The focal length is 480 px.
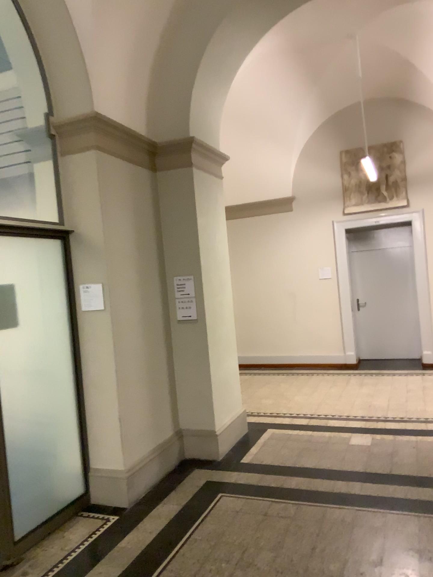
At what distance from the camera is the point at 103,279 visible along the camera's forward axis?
377 centimetres

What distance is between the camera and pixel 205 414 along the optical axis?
455cm

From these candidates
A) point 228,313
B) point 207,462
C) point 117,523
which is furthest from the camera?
point 228,313

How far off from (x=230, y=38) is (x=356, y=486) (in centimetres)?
410

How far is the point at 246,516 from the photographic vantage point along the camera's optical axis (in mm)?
3312

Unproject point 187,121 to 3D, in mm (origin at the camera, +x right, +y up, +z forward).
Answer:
(-266, 1506, 4469)

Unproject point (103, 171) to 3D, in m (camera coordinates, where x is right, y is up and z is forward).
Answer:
(-0.90, 0.89, 3.82)

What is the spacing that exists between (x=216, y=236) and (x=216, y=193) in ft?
1.43

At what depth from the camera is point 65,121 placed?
145 inches

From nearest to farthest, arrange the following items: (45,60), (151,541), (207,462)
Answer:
(151,541)
(45,60)
(207,462)

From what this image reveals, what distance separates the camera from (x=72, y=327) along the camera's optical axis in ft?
12.7

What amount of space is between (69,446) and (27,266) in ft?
4.75

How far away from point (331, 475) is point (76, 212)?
2915 millimetres

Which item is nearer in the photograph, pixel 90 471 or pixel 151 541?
pixel 151 541

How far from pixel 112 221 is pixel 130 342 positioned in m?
1.01

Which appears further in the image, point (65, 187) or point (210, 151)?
point (210, 151)

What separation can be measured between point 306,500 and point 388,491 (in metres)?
0.60

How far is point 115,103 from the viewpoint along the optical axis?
4.00 m

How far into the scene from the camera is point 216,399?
463 centimetres

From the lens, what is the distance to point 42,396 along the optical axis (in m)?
3.45

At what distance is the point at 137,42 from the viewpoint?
4.05 meters

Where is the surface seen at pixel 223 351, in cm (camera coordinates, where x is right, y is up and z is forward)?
(8, -71, 486)

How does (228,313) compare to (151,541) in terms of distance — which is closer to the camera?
(151,541)
